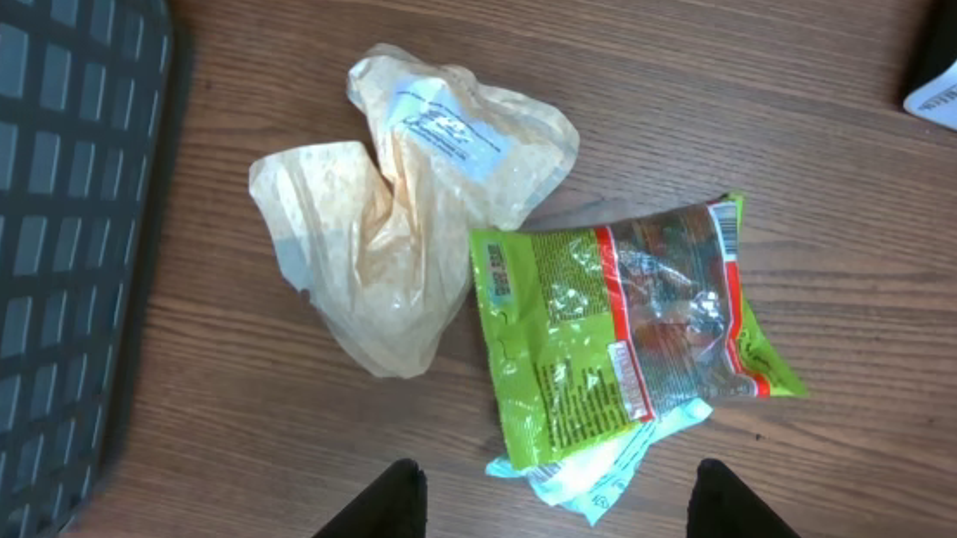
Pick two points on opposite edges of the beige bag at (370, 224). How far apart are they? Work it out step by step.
Actual span ≈ 16.0 cm
Endpoints: (314, 303), (475, 78)
Span in the image = sqrt((475 - 314)^2 + (303 - 78)^2) = 277 px
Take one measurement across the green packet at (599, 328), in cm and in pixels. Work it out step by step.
Actual span ≈ 15.9 cm
Endpoints: (488, 352), (744, 297)
Span in the image = sqrt((744 - 488)^2 + (352 - 297)^2) = 262 px
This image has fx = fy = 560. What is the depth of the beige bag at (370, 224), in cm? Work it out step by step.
Distance = focal length * actual span / span in the image = 560 * 16.0 / 277 = 32.3 cm
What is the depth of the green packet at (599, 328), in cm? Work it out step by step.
Distance = focal length * actual span / span in the image = 560 * 15.9 / 262 = 34.0 cm
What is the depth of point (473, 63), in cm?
35.9
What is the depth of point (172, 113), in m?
0.356
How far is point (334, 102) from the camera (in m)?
0.359
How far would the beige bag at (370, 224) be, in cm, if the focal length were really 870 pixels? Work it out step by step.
Distance = focal length * actual span / span in the image = 870 * 16.0 / 277 = 50.3 cm
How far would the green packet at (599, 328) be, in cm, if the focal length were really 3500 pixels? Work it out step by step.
Distance = focal length * actual span / span in the image = 3500 * 15.9 / 262 = 212.4 cm
